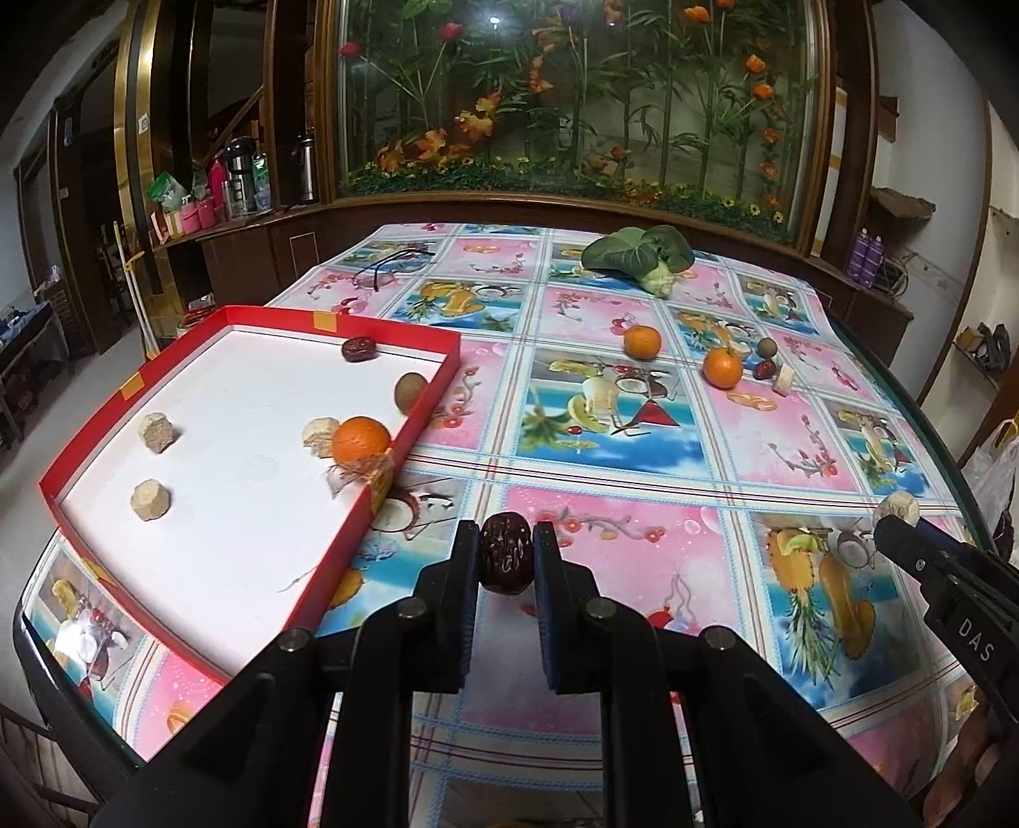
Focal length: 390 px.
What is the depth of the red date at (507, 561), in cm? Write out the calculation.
Physical size ≈ 2.6 cm
Edge pixels: (507, 511), (507, 595)
Size in pixels = 595 − 511 = 84 px
Depth = focal length × physical size / size in pixels = 390 × 2.6 / 84 = 12.1 cm
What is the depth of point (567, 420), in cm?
25.7
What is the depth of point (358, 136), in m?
1.089
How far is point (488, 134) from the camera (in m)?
1.035
